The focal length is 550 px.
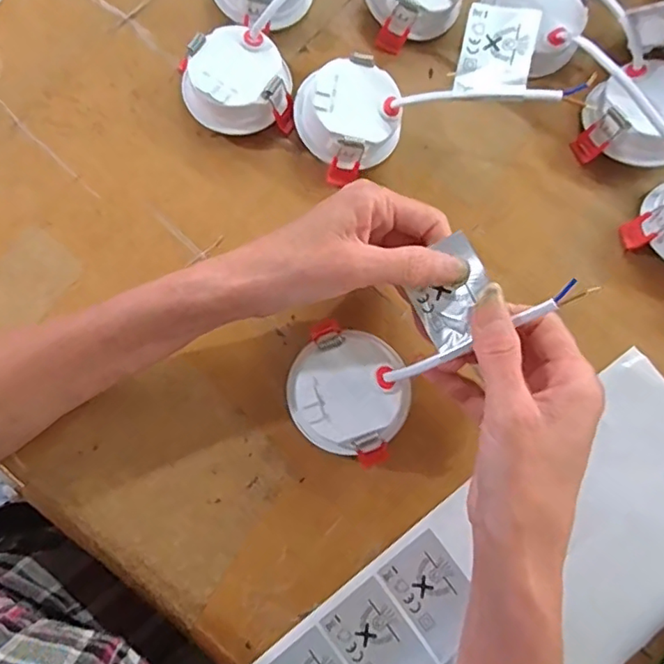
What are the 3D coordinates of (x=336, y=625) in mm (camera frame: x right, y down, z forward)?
(2, 166, 319)

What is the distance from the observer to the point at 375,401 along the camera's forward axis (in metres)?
0.313

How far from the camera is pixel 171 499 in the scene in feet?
1.075

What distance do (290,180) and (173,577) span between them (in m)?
0.257

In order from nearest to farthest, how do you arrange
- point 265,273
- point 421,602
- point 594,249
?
point 265,273 < point 421,602 < point 594,249

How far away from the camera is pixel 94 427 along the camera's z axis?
13.19 inches

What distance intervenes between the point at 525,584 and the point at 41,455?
274mm

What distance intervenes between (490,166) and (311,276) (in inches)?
7.25

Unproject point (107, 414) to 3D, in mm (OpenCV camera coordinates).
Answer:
(-140, 51, 338)

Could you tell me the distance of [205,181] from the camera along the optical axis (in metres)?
0.363

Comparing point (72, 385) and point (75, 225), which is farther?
point (75, 225)

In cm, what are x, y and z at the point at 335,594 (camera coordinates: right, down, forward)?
(0.1, 15.0, 32.2)

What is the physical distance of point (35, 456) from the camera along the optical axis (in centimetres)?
32.8

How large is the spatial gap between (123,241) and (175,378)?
0.098 metres

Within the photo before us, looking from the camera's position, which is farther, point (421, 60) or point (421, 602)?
point (421, 60)

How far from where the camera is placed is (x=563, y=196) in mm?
375

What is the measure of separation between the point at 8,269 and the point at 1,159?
0.079 metres

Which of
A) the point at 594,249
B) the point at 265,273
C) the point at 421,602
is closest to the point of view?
the point at 265,273

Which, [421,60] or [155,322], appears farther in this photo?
[421,60]

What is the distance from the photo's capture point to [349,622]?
0.320 metres

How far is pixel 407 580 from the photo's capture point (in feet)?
1.072

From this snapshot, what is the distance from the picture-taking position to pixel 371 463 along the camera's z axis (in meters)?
0.333

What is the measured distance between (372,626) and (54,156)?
0.358m
